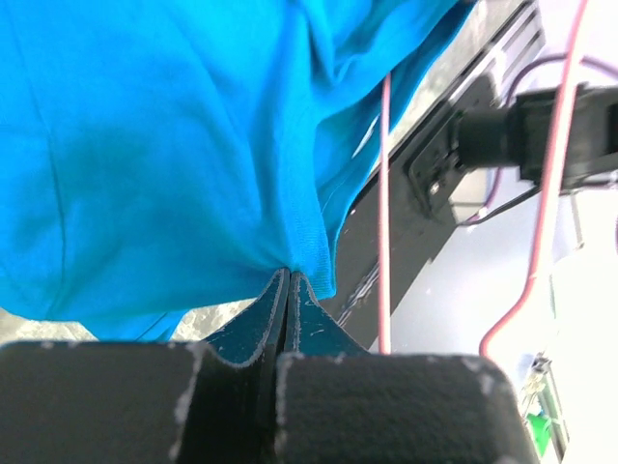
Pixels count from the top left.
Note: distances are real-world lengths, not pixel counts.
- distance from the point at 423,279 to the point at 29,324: 341 mm
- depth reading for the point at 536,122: 317 mm
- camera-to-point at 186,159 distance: 182 mm
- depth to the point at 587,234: 791 mm
